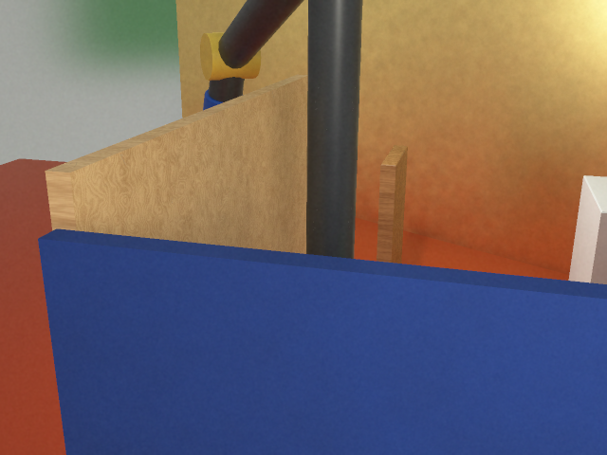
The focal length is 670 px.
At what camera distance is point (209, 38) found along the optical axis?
3.479 feet

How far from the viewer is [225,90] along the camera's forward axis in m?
1.110

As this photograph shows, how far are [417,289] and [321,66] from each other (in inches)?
15.79

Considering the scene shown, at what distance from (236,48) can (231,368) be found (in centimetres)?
68.3

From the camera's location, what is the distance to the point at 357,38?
27.90 inches

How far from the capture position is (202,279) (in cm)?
40.3

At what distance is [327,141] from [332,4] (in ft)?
0.467

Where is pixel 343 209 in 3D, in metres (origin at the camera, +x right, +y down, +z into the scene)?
(0.046, -0.020, 0.763)

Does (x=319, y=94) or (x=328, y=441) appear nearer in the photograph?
(x=328, y=441)

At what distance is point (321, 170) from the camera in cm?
74.7

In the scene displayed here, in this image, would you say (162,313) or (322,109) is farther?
(322,109)

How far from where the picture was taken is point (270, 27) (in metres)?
0.902

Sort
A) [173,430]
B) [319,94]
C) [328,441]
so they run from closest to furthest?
[328,441]
[173,430]
[319,94]

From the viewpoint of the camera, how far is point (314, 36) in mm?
707

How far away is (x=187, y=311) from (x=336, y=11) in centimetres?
40.1

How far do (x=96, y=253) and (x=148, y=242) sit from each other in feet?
0.107

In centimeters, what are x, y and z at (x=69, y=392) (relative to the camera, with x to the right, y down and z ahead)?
(-16.0, 11.3, 45.9)

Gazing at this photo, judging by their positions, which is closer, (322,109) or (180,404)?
(180,404)

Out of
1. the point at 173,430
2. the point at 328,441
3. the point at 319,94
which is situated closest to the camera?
the point at 328,441

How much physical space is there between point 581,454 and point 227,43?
0.803 meters

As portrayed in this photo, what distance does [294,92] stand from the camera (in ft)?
3.270

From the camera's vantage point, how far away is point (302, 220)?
1107 mm

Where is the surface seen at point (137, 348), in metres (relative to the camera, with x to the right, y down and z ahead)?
(-0.106, 0.078, 0.432)
